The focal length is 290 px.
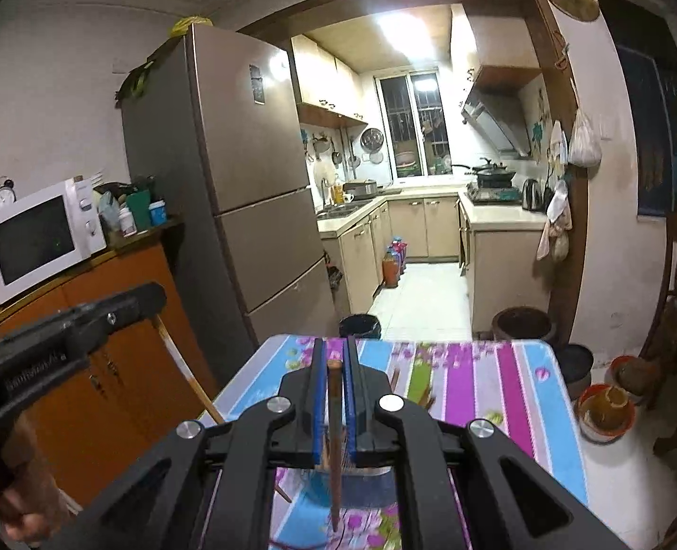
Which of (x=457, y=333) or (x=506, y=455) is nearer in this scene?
(x=506, y=455)

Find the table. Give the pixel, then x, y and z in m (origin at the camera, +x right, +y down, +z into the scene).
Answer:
(476, 382), at (0.290, 0.225, 0.532)

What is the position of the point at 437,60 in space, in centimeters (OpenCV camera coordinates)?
(112.4, -243.9, 249.9)

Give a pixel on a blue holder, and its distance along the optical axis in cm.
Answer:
[357,484], 29.0 cm

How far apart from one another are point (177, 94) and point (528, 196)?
6.292ft

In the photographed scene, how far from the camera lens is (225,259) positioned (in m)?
0.911

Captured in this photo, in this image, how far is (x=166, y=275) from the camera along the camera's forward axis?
0.910m

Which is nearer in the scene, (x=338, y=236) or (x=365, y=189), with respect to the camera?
(x=338, y=236)

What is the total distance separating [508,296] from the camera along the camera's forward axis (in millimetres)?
1549

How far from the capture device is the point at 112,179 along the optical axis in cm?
95.7

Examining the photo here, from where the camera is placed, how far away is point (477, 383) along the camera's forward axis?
529 mm

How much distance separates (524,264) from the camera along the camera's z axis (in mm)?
1431

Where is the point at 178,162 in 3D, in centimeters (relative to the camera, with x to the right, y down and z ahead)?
(-55.8, -39.4, 85.1)

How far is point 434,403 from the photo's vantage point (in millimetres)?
508

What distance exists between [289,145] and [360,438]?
1241 millimetres

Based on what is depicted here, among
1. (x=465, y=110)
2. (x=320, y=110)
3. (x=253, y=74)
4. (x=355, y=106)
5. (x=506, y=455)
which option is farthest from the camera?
(x=355, y=106)

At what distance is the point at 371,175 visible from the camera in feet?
11.134

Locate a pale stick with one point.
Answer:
(185, 368)

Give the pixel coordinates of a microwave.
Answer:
[40, 240]

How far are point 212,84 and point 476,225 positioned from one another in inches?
55.80

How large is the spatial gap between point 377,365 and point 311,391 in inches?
23.71

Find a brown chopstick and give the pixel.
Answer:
(334, 439)
